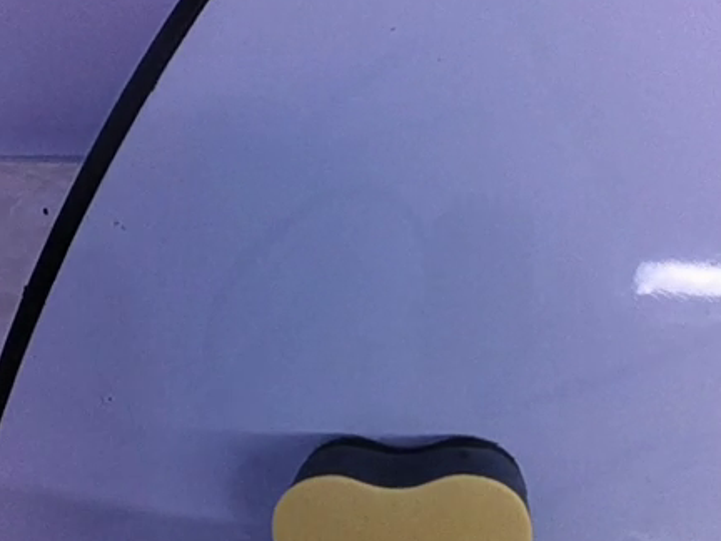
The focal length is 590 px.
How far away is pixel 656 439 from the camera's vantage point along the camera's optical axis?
0.096 meters

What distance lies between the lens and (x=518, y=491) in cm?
8.2

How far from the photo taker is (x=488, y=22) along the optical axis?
96 millimetres

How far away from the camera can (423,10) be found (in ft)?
0.320

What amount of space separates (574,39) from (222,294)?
0.078m

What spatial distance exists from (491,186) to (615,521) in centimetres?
6.8

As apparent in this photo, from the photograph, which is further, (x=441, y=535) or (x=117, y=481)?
(x=117, y=481)

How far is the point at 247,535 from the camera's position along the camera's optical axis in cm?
11.0

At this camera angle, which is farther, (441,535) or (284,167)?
(284,167)

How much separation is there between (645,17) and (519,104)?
0.098ft

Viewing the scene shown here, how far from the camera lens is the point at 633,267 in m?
0.095

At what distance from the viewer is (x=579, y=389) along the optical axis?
9.8 cm

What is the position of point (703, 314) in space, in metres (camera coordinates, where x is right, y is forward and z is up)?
(0.062, 0.094, -0.008)

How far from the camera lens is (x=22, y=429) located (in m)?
0.116

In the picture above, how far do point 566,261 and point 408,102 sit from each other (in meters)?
0.039

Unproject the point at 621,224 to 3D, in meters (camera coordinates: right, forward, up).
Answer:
(0.045, 0.095, 0.008)

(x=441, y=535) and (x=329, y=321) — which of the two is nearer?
(x=441, y=535)

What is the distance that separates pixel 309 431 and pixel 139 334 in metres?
0.038

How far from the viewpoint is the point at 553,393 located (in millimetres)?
99

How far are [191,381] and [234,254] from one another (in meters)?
0.026

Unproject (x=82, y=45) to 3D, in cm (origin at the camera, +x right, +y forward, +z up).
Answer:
(-17.3, 32.2, 14.0)
